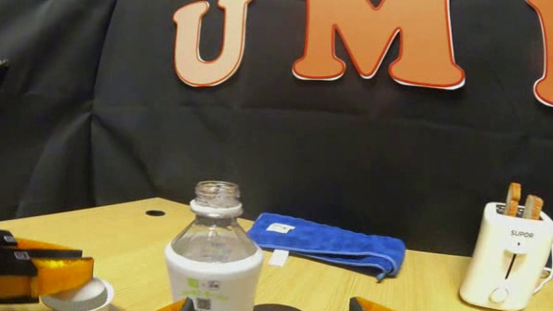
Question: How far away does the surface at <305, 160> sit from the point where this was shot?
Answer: Approximately 59.4 centimeters.

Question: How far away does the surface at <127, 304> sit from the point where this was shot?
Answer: Approximately 28.7 centimeters.

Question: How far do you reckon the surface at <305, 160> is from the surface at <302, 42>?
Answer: Approximately 27.6 centimeters.

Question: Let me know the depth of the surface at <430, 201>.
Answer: Approximately 49.0 centimeters.

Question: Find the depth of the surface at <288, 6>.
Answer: Approximately 57.8 centimeters.

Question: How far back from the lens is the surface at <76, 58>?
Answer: Approximately 79.3 centimeters.

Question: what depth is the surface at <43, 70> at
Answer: Approximately 72.4 centimeters.

